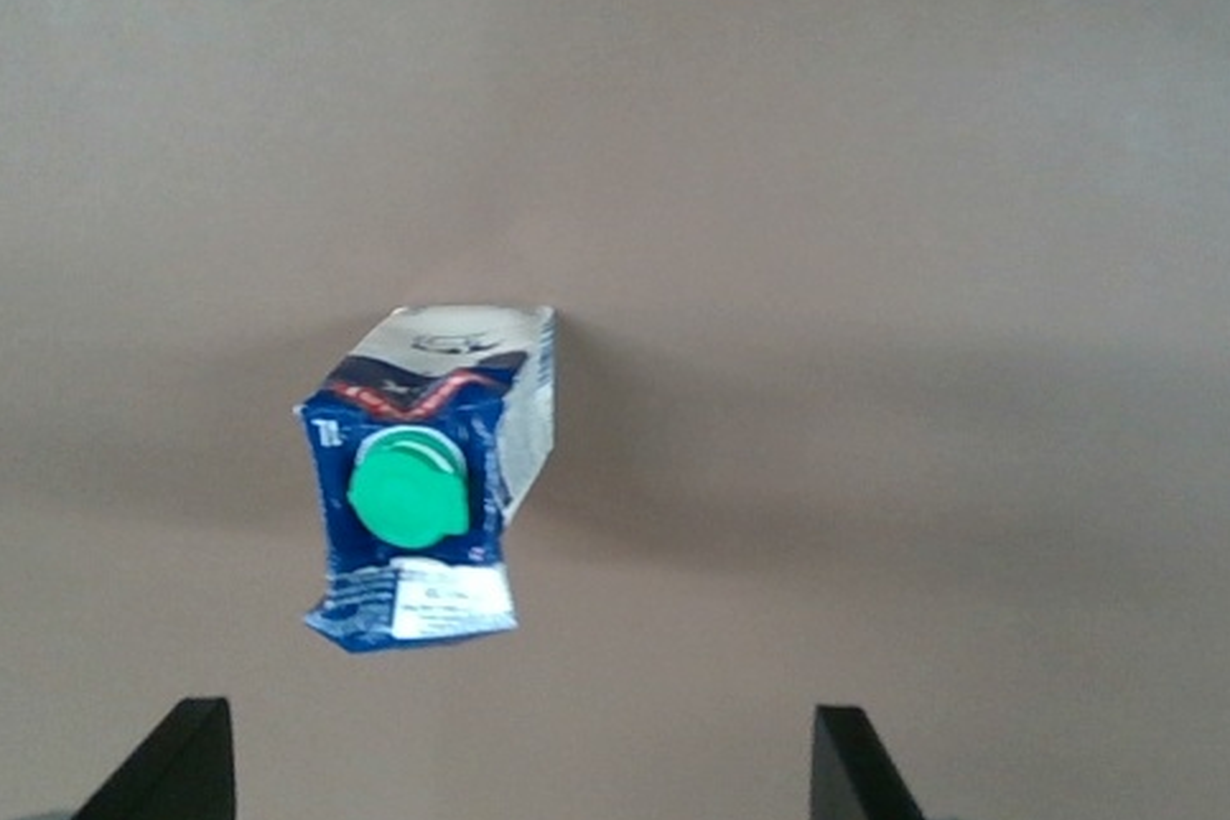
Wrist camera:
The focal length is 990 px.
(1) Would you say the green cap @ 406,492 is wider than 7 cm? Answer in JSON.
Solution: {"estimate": false}
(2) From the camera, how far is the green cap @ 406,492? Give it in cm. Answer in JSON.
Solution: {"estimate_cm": 28.1}
